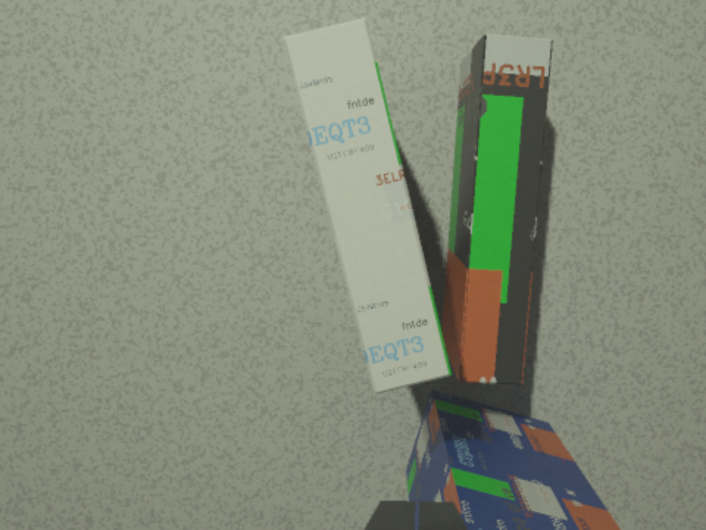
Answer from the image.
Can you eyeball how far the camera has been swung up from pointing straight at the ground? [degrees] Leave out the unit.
8

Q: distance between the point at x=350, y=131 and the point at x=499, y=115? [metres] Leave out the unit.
0.089

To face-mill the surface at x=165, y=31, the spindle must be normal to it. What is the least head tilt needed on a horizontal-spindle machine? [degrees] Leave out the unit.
90

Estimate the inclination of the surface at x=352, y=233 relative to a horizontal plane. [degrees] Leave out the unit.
0

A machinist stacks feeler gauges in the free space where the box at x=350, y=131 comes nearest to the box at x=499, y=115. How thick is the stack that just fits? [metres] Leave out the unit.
0.012

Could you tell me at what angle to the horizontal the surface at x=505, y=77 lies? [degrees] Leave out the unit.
0

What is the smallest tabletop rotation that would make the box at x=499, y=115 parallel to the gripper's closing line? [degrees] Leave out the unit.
88

